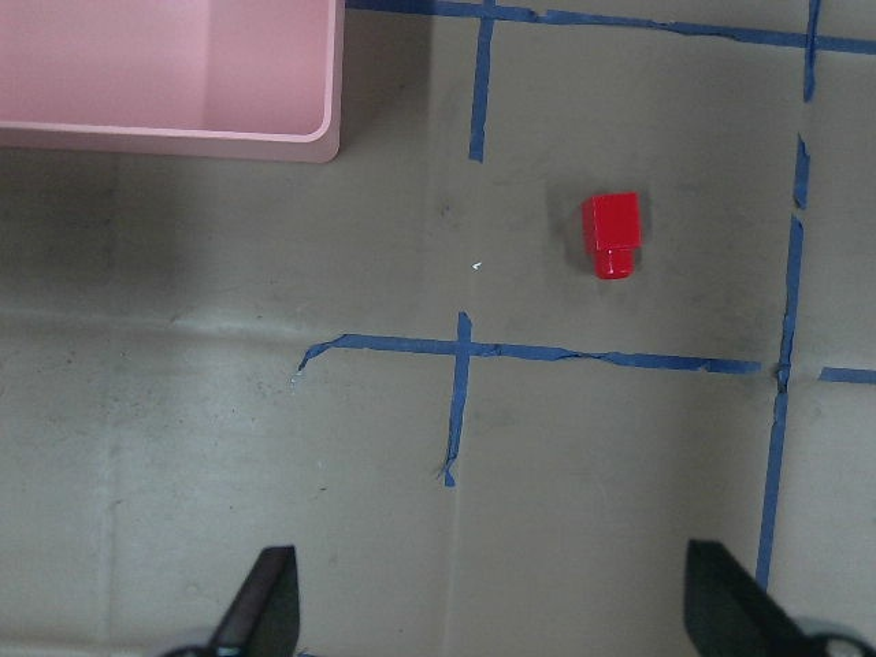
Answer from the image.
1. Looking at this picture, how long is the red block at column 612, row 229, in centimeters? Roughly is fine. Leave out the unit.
6
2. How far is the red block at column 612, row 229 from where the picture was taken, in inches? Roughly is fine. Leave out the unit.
17
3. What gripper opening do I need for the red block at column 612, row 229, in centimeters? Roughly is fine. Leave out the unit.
4
